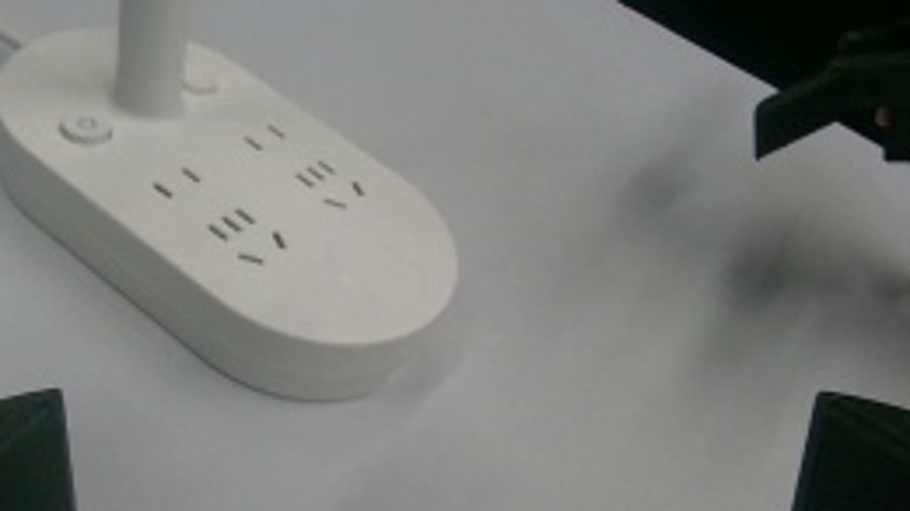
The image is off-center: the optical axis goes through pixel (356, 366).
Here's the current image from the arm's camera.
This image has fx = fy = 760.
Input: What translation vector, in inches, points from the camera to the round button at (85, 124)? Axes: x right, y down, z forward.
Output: (-3.5, -3.1, 9.8)
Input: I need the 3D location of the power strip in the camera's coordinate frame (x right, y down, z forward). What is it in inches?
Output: (-1.4, -1.8, 9.6)
